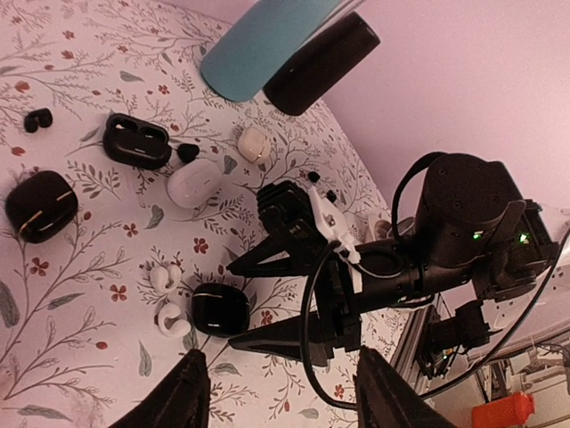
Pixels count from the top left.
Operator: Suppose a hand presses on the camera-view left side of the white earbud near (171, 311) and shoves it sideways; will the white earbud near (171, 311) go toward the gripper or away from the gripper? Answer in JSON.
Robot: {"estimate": "toward the gripper"}
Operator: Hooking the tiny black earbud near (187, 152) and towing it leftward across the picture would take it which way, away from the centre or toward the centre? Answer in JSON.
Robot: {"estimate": "away from the centre"}
